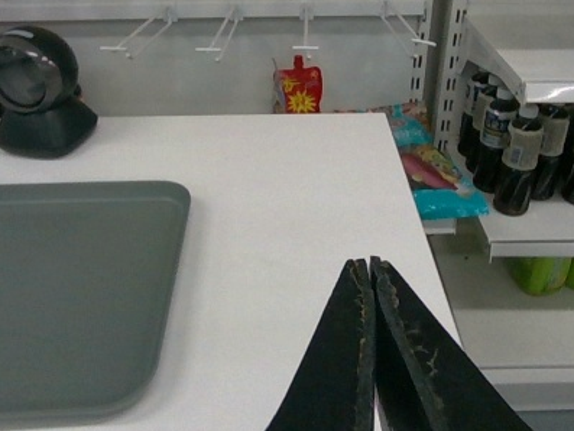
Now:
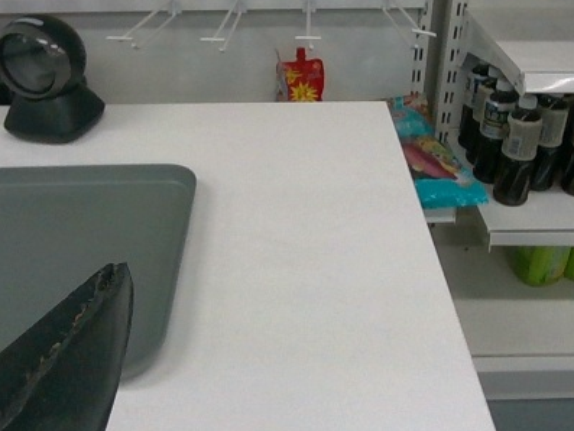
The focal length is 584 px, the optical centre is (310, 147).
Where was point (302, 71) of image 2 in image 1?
[300, 79]
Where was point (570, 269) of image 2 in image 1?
[571, 279]
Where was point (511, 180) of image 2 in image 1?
[511, 189]
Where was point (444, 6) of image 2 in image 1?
[443, 13]
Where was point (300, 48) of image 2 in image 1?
[297, 56]
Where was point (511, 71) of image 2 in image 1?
[511, 80]
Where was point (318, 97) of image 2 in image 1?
[316, 106]
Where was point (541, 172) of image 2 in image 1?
[542, 182]
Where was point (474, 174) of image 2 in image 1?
[475, 183]
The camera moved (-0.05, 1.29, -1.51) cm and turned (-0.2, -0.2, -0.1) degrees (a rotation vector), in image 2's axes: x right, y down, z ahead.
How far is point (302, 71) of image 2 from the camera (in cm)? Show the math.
Same point in image 1: (300, 79)
Lens distortion: small
Corrected for the turn = (300, 79) rotated by (0.2, 0.2, 0.1) degrees = (302, 77)
Disparity in y = 77 - 71 = 6 px, too small to triangulate
Estimated depth ≈ 113.9 cm
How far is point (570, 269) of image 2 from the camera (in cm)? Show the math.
Same point in image 1: (571, 279)
Lens distortion: small
Corrected for the turn = (571, 279) rotated by (0.2, 0.2, 0.1) degrees = (573, 278)
Disparity in y = 278 - 269 = 9 px, too small to triangulate
Estimated depth ≈ 121.2 cm
